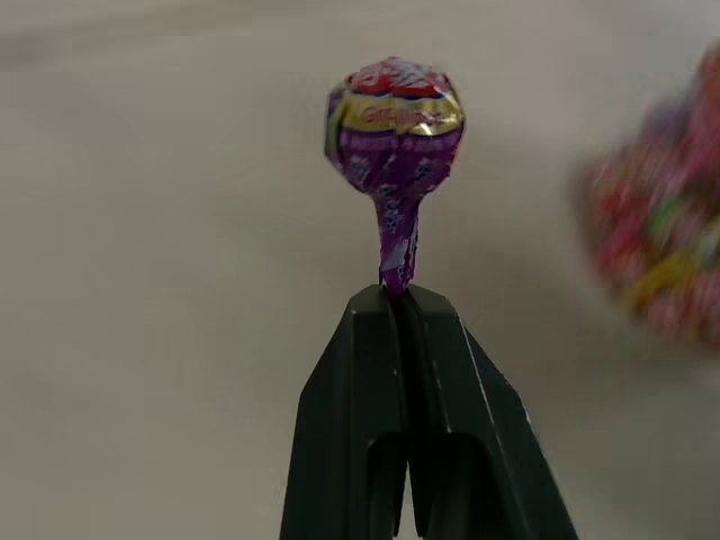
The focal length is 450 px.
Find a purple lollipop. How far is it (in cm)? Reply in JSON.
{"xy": [394, 111], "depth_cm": 8.5}
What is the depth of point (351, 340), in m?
0.070
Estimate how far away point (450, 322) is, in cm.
7.4
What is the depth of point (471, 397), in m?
0.061
